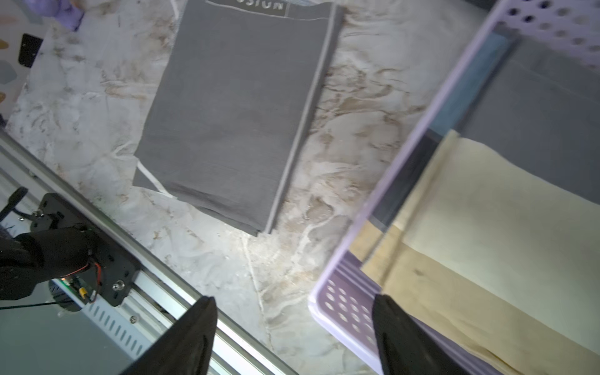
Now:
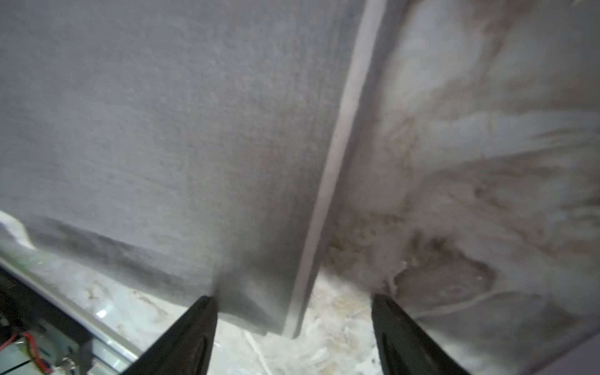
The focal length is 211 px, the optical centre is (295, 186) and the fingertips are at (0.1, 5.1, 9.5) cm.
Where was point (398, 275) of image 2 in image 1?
[307, 211]
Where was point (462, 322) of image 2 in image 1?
[327, 228]
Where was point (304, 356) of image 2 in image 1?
[270, 256]
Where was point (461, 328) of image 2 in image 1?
[327, 230]
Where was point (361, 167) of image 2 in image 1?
[296, 173]
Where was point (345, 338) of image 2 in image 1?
[288, 243]
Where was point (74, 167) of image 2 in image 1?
[197, 163]
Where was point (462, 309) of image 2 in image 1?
[326, 223]
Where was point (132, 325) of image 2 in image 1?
[176, 254]
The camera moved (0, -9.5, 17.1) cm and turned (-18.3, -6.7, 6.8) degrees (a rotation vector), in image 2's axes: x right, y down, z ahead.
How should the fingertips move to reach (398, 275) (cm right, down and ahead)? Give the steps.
In image 1: (307, 211)
Lens distortion: small
With the camera's turn undone = (307, 211) rotated by (18.3, 6.7, -6.8) degrees = (331, 140)
Shift in y = 140 - 275 = -135 px
Pixels from centre = 140 - 186 = -46 px
Depth = (focal length * move down - pixels from centre * move ahead) / shift = (211 * (-9.5) - (-46) * 17.1) / (-135) = (-2004.5 - (-786.6)) / (-135) = -1217.9 / (-135) = 9.0 cm
Right of the camera ~ 4.4 cm
Down from the camera ~ 3.5 cm
From the fingertips = (right, down, depth) - fingertips = (4.4, 3.5, 9.0) - (0.1, 5.1, 9.5) = (4.3, -1.6, -0.5) cm
Between the fingers? maybe
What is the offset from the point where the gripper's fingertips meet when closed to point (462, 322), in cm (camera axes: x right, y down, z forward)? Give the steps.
In image 1: (327, 228)
Lens distortion: small
With the camera's turn undone = (327, 228) rotated by (18.3, 6.7, -6.8) degrees = (353, 155)
Shift in y = 155 - 322 = -167 px
Pixels from centre = 155 - 186 = -31 px
Depth = (focal length * move down - pixels from centre * move ahead) / shift = (211 * (-9.5) - (-31) * 17.1) / (-167) = (-2004.5 - (-530.1)) / (-167) = -1474.4 / (-167) = 8.8 cm
Right of the camera ~ 7.0 cm
Down from the camera ~ 5.3 cm
From the fingertips = (right, down, depth) - fingertips = (7.0, 5.3, 8.8) - (0.1, 5.1, 9.5) = (6.9, 0.2, -0.7) cm
Between the fingers? no
